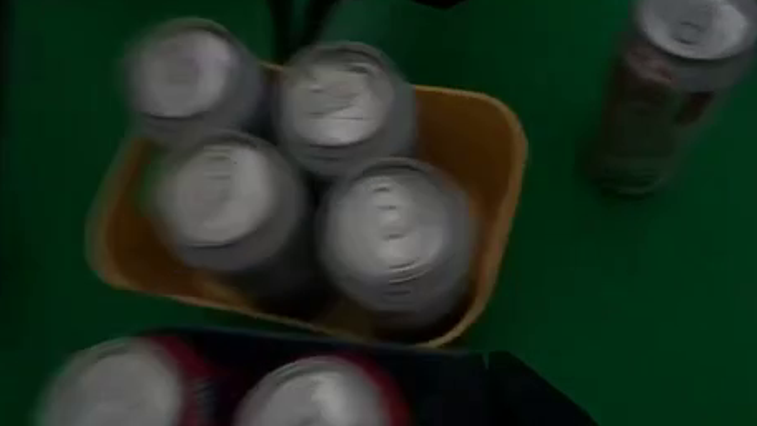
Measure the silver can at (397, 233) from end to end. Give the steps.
Actual span ~ 7.5 cm
Endpoints: (397, 159), (397, 330)
Span in the image = 330 - 159 = 171 px
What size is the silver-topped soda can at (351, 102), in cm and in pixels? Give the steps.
Actual span ~ 6.4 cm
Endpoints: (277, 129), (408, 83)
Span in the image = sqrt((408 - 277)**2 + (129 - 83)**2) = 139 px
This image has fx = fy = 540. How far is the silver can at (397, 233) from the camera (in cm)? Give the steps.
Depth = focal length * actual span / span in the image = 540 * 7.5 / 171 = 23.7 cm
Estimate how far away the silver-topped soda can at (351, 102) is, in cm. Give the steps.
Depth = focal length * actual span / span in the image = 540 * 6.4 / 139 = 24.9 cm
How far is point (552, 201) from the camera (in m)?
0.357
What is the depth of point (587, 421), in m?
0.073
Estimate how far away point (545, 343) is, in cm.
32.8
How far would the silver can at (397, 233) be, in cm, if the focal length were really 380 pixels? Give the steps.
Depth = focal length * actual span / span in the image = 380 * 7.5 / 171 = 16.7 cm
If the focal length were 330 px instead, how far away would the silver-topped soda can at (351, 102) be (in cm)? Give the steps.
Depth = focal length * actual span / span in the image = 330 * 6.4 / 139 = 15.2 cm
